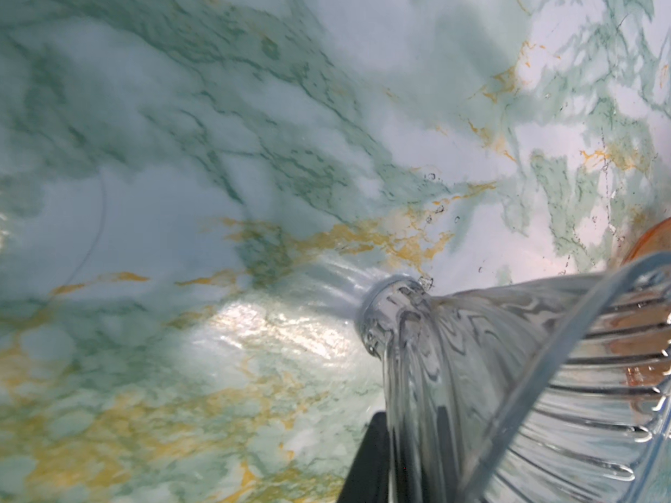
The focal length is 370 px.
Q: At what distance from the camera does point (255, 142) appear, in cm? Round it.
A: About 11 cm
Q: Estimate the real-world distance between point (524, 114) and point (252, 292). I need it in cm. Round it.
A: About 13 cm
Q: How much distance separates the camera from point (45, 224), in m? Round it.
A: About 0.10 m
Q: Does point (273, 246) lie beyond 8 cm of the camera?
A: Yes
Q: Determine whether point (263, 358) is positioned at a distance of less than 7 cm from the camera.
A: No
